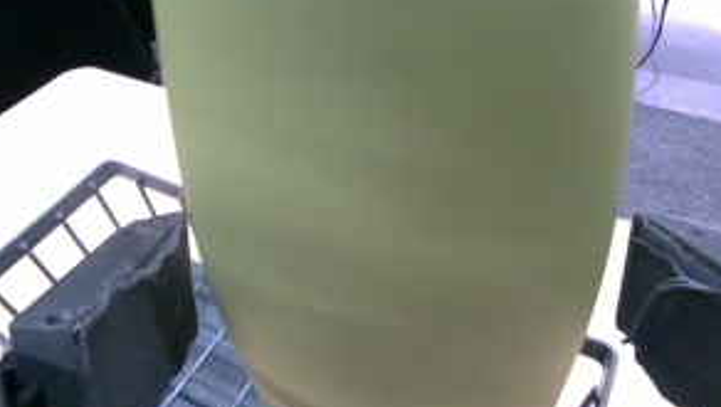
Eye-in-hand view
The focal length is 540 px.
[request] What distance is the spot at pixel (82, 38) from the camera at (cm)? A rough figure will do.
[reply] 123
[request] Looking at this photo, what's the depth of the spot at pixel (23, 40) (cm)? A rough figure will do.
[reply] 111
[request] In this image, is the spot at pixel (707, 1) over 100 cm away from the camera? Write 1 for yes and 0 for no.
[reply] 1
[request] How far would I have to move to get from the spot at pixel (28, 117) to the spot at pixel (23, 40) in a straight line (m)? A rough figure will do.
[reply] 0.80
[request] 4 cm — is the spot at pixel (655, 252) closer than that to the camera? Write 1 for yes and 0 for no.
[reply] 0
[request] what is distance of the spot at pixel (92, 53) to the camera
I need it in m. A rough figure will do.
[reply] 1.27
